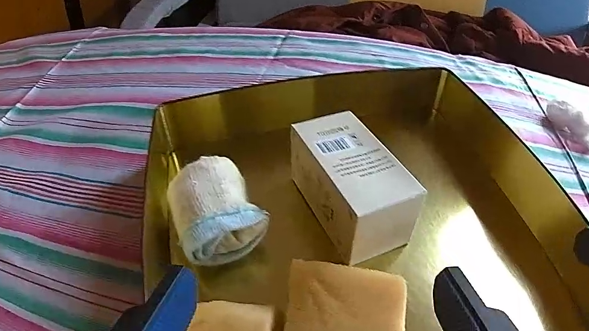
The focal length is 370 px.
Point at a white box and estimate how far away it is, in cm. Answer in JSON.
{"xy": [355, 184], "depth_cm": 22.6}
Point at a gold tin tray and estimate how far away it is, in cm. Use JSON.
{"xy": [526, 164], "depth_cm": 26.1}
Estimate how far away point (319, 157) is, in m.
0.242
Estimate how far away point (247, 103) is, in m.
0.315
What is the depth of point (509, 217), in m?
0.276
